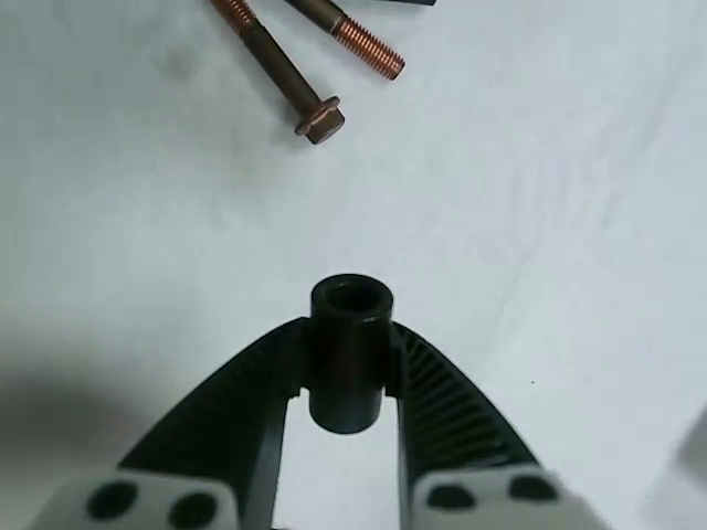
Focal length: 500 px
- What depth does the camera see the black sleeve at (x=351, y=343) at?
- Around 120 millimetres.
- The point at (x=114, y=162) — depth?
- Around 190 millimetres.
- I want to know how far the black sleeve at (x=351, y=343) is from the point at (x=175, y=328).
- Around 112 millimetres.
- camera to the point at (x=101, y=247) distance pls
- Around 196 millimetres.
